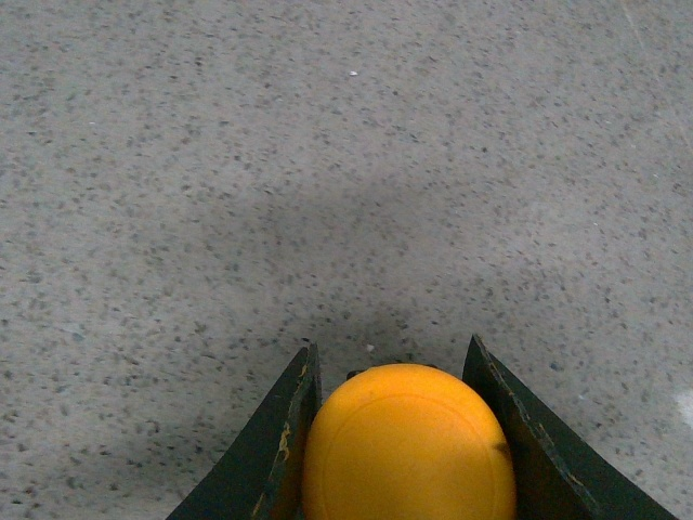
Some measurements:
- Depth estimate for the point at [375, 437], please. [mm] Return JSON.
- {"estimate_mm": 75}
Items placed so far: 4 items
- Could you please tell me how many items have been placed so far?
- 4 items
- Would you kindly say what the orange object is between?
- The two black gripper fingers
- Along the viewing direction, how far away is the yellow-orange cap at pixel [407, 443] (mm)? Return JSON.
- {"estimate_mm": 74}
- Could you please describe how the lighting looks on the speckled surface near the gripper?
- The surface is softly lit and looks darker in the shadow near the gripper.
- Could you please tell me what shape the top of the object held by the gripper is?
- Round
